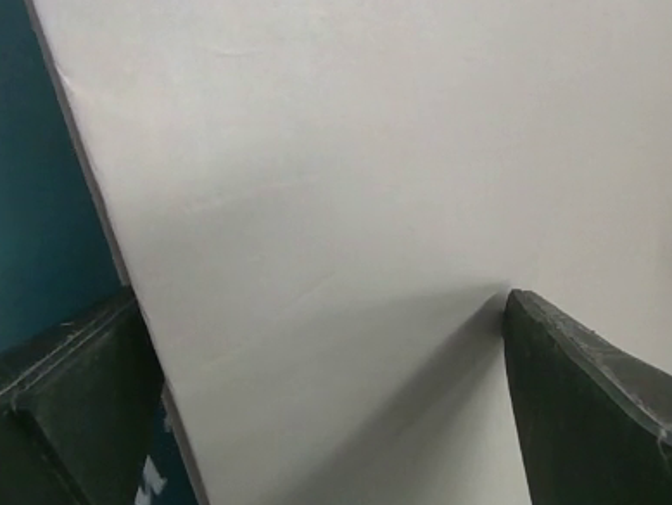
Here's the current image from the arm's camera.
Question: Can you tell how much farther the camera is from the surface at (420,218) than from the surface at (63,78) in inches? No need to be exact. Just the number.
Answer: 1

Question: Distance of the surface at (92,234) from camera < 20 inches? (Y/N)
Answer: Y

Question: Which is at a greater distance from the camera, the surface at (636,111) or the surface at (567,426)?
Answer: surface at (636,111)

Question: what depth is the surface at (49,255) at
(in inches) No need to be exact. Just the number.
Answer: 7

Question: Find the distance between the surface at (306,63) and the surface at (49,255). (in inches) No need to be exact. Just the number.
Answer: 3

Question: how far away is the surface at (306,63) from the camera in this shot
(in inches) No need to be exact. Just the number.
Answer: 5

